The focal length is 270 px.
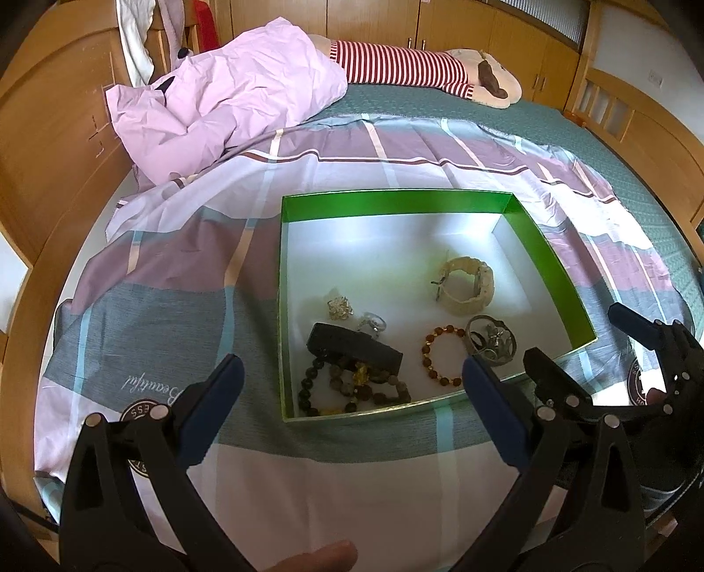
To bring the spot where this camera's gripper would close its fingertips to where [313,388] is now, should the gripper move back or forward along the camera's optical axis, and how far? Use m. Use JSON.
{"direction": "forward", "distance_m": 0.085}

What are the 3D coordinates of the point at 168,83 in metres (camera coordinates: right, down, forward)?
(-0.397, -0.427, 0.363)

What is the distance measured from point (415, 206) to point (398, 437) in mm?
231

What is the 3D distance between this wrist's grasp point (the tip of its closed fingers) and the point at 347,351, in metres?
0.067

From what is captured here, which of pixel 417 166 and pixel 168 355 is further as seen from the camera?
pixel 417 166

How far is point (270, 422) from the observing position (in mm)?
199

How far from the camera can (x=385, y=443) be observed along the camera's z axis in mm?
193

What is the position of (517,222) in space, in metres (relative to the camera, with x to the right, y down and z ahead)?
(0.202, -0.071, 0.280)

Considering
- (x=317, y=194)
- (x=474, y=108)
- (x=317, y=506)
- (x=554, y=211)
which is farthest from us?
(x=474, y=108)

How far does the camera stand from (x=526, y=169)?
42.9cm

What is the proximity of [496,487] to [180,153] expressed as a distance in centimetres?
58.9

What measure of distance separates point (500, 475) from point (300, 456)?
17.9 cm

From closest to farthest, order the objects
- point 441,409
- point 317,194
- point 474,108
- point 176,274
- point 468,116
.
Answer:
point 441,409 < point 317,194 < point 176,274 < point 468,116 < point 474,108

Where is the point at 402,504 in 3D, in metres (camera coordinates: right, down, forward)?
(0.041, 0.181, 0.161)

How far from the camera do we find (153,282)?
25.9 centimetres

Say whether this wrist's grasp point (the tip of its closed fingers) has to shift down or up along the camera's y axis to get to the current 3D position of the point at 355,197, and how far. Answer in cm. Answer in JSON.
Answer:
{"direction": "up", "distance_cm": 11.9}

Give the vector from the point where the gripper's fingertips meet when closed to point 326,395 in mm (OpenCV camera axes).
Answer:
(-21, 61, 82)

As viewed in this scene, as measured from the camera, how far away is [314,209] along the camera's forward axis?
10.62 inches

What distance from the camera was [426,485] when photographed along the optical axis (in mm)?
170

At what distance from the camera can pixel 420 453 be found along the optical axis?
187mm

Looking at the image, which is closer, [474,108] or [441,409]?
[441,409]

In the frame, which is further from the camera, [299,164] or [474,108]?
[474,108]

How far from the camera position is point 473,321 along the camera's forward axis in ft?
0.849

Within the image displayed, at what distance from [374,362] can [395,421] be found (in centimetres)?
6.0

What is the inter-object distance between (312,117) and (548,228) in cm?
52.8

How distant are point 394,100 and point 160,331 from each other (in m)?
0.787

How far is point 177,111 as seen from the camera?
36.3 centimetres
